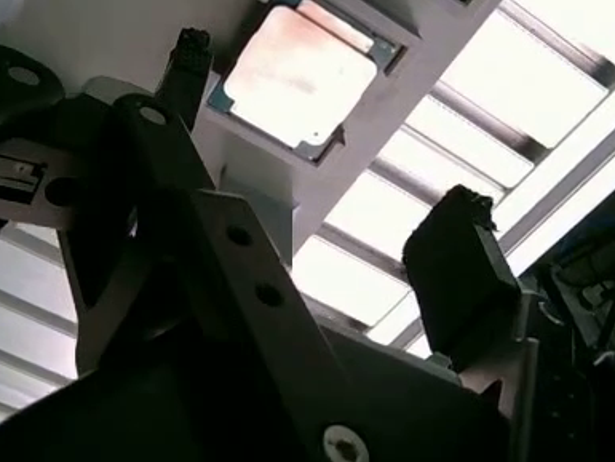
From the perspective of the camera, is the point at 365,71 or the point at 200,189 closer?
the point at 200,189

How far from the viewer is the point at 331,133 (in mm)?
230

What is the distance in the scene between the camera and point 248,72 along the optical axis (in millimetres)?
216

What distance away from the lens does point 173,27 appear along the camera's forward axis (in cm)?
22.0

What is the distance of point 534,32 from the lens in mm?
232

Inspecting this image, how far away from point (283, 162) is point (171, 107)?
14.1 cm

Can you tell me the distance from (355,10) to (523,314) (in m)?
0.127

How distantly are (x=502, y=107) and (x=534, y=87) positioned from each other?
14 millimetres

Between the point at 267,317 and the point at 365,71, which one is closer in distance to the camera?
the point at 267,317

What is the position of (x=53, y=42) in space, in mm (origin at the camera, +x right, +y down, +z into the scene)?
(-92, -68, 221)

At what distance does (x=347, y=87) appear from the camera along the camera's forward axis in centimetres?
21.9

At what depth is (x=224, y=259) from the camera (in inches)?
3.20

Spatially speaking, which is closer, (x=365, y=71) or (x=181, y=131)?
(x=181, y=131)

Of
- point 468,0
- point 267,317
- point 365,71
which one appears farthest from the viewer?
point 365,71

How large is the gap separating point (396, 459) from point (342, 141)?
17.5cm

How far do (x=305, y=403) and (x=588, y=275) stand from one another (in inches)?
54.77

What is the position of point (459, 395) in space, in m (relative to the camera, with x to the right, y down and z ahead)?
(0.021, 0.023, 0.091)

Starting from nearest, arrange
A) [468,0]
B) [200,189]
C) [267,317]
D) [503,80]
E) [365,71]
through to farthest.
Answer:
[267,317], [200,189], [468,0], [365,71], [503,80]

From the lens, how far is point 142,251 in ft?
0.309

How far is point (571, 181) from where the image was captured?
0.271 meters

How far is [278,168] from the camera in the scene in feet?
0.837

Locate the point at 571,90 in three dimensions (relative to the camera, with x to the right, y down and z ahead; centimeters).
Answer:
(10.2, -5.4, 24.6)

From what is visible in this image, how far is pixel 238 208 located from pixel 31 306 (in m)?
0.254
